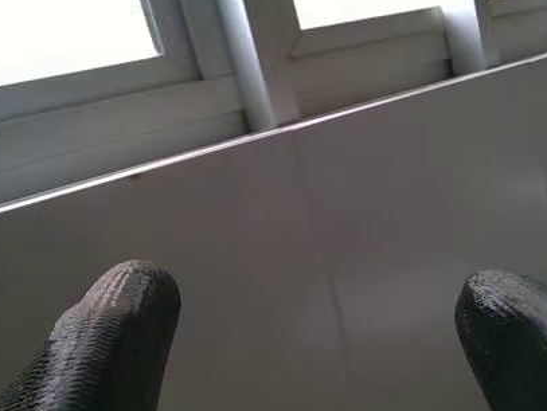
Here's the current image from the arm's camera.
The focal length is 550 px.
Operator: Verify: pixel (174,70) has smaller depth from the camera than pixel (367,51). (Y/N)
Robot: Y
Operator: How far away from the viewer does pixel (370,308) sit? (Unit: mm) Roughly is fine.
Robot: About 298 millimetres from the camera.
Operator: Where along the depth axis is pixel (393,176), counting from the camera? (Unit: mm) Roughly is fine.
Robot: Approximately 304 millimetres.
